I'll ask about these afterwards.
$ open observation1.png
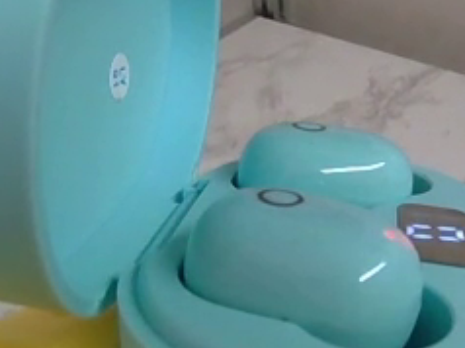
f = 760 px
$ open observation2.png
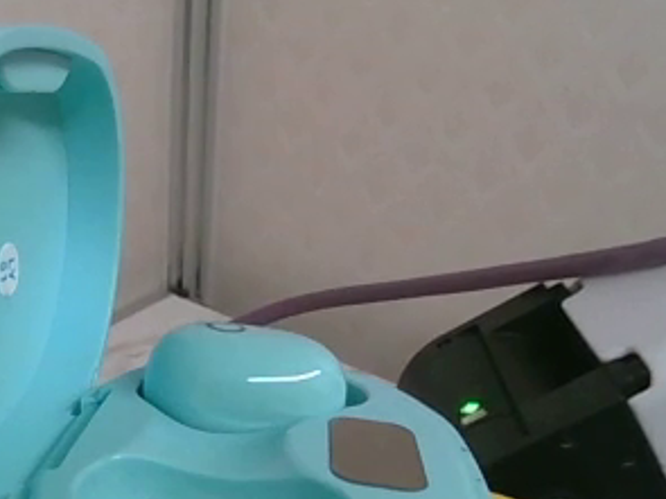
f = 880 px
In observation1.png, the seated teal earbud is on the right.
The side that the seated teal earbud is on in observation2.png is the left.
